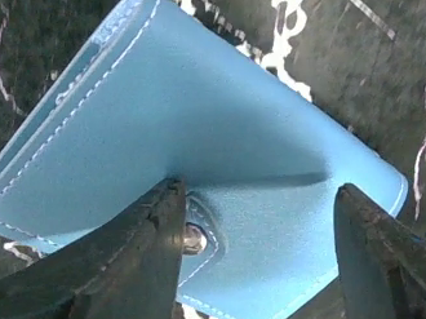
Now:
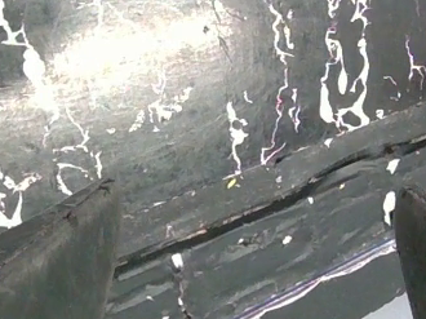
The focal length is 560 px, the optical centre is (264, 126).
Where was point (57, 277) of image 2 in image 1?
on the gripper
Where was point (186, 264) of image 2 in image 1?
out of view
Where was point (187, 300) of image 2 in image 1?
out of view
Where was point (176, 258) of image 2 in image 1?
out of view
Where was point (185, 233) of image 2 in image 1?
out of view
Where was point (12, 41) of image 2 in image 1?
out of view
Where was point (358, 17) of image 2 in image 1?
out of view
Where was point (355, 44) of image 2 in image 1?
out of view
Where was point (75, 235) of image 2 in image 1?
on the gripper
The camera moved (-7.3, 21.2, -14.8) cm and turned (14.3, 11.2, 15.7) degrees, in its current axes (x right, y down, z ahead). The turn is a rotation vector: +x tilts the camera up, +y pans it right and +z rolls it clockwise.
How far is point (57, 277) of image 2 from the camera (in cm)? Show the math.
Same point in image 1: it moves with the camera, so can't triangulate
Depth by eye ≈ 10.5 cm
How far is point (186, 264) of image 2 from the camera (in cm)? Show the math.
Same point in image 1: out of view, so can't triangulate
Depth by eye ≈ 33.0 cm
